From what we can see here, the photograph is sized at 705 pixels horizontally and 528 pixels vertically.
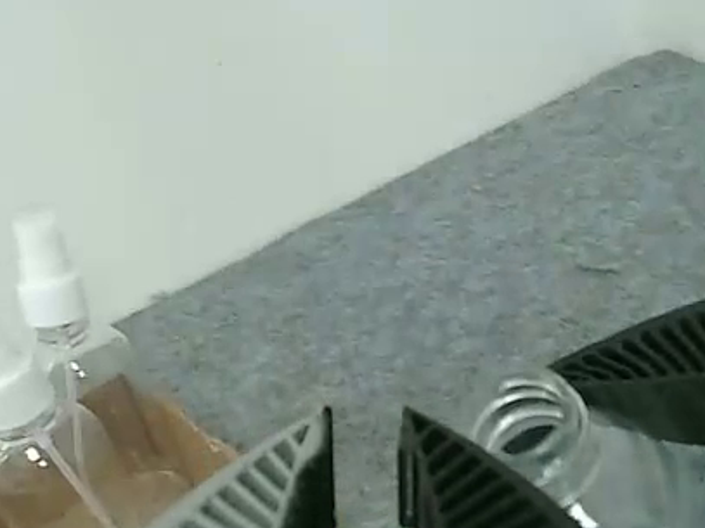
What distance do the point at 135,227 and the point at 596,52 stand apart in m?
0.481

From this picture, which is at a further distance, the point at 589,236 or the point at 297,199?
the point at 297,199

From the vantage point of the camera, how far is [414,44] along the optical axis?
24.45 inches

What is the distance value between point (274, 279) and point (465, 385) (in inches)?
7.31

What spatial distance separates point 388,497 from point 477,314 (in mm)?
146

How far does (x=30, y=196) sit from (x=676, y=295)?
383 mm

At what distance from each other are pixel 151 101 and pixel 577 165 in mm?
318

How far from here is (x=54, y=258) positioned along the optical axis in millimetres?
306

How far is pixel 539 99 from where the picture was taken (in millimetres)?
731

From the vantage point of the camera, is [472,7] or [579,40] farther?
[579,40]

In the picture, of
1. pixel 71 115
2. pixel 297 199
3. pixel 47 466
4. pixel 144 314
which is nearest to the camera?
pixel 47 466

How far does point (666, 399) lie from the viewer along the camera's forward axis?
138 mm

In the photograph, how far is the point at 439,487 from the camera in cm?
10.8

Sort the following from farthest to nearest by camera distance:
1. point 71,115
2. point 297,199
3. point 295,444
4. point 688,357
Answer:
point 297,199
point 71,115
point 688,357
point 295,444

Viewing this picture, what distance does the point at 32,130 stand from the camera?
1.553ft

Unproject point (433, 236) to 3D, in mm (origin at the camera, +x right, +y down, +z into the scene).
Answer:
(58, -20, 550)

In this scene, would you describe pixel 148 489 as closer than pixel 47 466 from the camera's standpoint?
No

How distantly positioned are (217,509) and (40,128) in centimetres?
42.5

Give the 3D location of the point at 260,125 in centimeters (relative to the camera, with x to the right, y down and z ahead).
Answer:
(-6.4, -9.7, 56.1)

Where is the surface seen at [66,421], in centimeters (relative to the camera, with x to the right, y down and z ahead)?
(-10.1, 5.6, 28.5)

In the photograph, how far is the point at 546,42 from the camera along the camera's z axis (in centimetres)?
71.2

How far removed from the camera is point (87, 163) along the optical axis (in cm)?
49.8

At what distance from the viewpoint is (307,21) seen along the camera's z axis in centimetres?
55.9
